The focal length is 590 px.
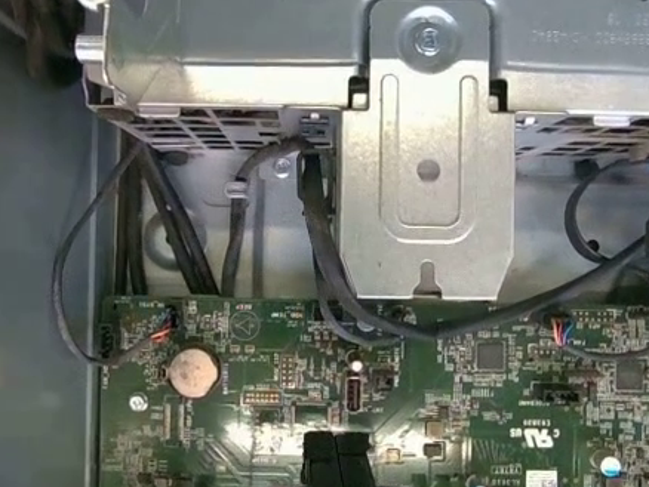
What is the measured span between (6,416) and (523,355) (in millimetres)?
194

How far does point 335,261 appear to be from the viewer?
0.174 metres

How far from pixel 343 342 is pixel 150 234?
97 mm

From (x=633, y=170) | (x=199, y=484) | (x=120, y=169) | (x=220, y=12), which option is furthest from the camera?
(x=633, y=170)

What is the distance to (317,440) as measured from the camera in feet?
0.498

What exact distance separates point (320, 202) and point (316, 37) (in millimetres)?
47

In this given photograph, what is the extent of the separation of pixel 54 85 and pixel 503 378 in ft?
0.674

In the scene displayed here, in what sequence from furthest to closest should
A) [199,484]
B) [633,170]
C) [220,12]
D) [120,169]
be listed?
[633,170] → [199,484] → [120,169] → [220,12]

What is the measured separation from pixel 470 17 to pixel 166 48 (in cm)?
8.4

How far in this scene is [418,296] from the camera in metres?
0.165

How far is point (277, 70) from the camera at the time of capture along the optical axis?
164mm

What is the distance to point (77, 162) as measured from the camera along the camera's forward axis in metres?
0.218

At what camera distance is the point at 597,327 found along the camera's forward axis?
25.0cm

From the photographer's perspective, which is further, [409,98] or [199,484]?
[199,484]

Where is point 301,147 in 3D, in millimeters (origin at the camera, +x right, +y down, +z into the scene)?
(-8, -34, 207)

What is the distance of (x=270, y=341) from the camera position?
0.805 ft

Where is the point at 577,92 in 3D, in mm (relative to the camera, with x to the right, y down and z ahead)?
(72, -43, 168)

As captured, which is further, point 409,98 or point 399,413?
point 399,413

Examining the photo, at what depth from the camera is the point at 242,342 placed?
0.804 feet

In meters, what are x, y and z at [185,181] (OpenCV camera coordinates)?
(-0.062, -0.028, 0.261)

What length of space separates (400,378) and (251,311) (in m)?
0.068

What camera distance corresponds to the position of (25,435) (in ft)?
0.603
